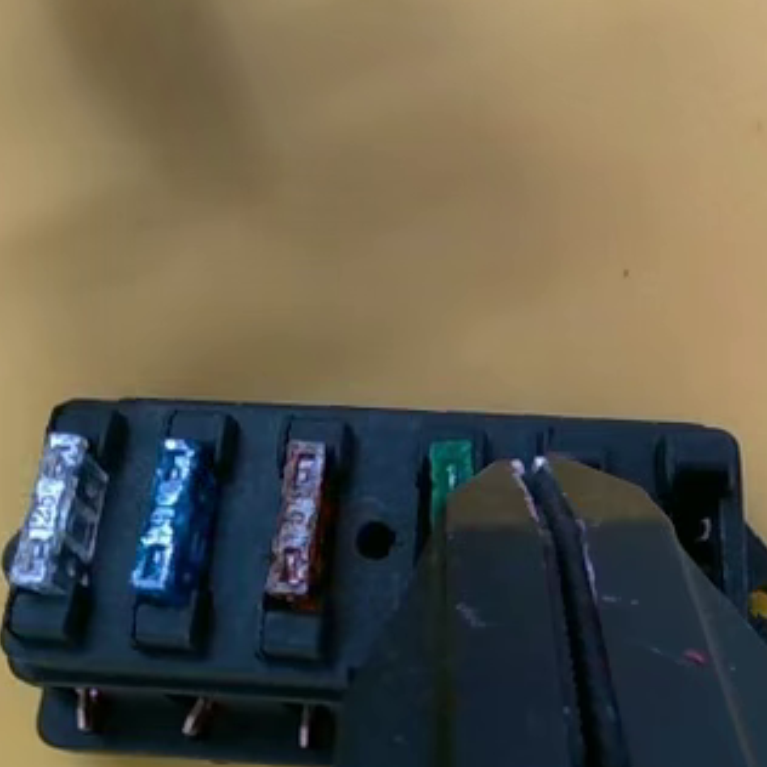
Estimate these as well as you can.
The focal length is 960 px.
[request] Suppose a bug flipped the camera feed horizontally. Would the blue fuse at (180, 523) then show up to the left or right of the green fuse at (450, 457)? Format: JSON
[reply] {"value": "right"}
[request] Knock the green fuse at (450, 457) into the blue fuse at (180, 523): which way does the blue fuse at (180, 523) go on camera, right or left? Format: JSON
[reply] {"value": "left"}
